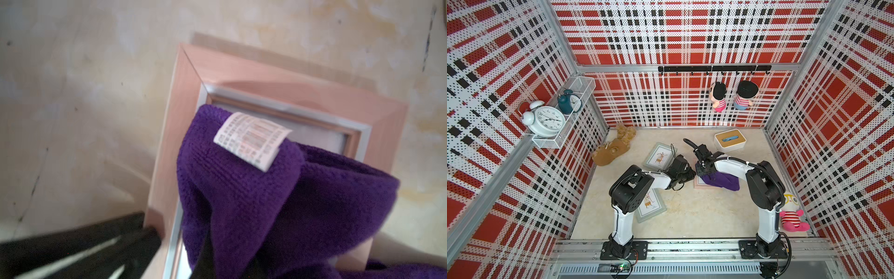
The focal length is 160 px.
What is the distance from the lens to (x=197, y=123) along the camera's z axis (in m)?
0.085

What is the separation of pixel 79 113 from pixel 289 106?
0.486 feet

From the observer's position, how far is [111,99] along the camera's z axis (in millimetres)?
113

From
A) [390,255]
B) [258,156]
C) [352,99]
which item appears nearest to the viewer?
[258,156]

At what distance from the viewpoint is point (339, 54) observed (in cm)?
11.3

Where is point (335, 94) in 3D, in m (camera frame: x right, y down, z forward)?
(0.070, -0.026, 0.097)

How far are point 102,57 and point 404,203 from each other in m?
0.245

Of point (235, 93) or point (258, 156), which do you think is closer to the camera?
point (258, 156)

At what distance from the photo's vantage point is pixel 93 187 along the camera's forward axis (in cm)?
11.6

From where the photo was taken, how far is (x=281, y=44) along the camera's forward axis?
11.2cm

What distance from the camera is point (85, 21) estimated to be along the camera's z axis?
0.110 meters

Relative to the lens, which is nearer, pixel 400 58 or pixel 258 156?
pixel 258 156

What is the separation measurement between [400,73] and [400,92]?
1.2cm

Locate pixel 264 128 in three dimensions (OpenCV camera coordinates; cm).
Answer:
(1.8, -0.4, 6.7)

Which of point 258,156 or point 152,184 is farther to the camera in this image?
point 152,184

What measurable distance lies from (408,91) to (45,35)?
265 mm

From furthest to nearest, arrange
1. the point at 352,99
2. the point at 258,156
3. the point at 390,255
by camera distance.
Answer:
the point at 390,255
the point at 352,99
the point at 258,156

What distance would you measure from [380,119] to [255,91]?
0.082m

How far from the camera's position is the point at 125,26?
0.363ft

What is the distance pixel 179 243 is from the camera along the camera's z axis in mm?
109

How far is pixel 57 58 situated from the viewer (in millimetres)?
111

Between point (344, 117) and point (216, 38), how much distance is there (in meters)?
0.098

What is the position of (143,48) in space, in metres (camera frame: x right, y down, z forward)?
(-0.057, -0.060, 0.111)
